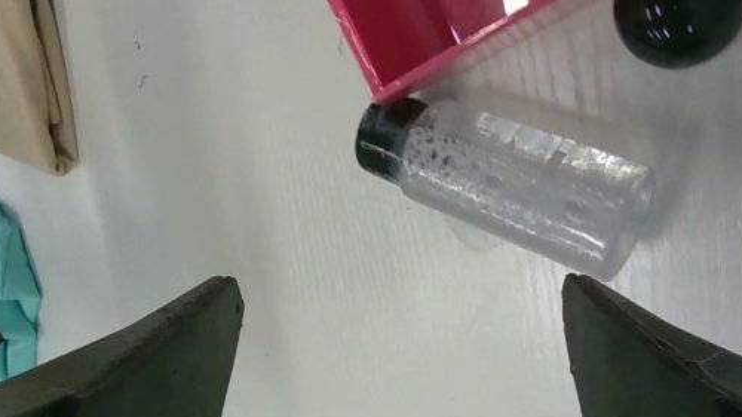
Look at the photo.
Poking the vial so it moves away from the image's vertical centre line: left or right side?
Left
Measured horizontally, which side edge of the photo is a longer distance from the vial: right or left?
Left
